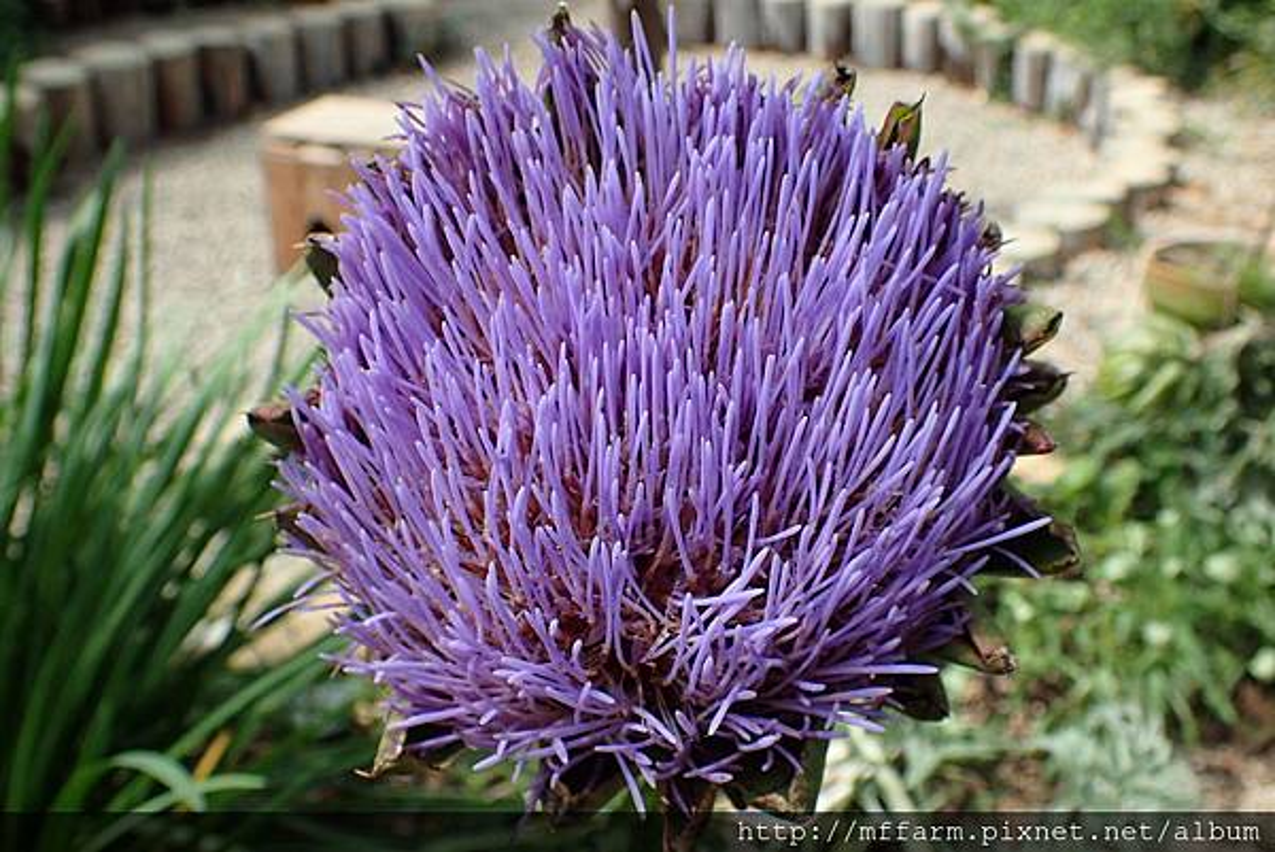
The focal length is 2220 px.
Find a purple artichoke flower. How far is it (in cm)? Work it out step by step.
Location: (659, 423)
Edge pixels: (634, 799), (685, 66)
Apparent size = √((685 - 634)² + (799 - 66)²) = 735 px
Actual size ≈ 13.5 cm
Distance from the camera = focal length · actual size / apparent size = 2220 · 13.5 / 735 = 40.8 cm
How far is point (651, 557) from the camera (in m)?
0.41
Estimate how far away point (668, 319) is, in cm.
40.0
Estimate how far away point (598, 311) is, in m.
0.40
